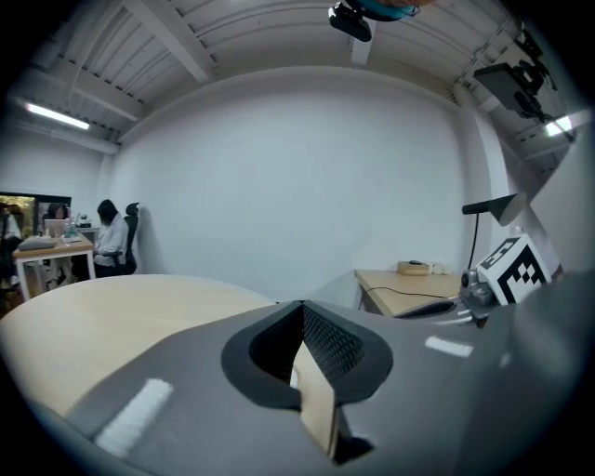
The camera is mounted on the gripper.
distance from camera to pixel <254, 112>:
102.8 cm.
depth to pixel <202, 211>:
114.2 cm.
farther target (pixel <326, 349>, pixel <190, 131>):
Pixel <190, 131>.
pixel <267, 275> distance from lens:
111.2 cm.
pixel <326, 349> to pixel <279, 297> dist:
115.3 cm.
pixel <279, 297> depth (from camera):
111.4 cm.
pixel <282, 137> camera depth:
102.4 cm.
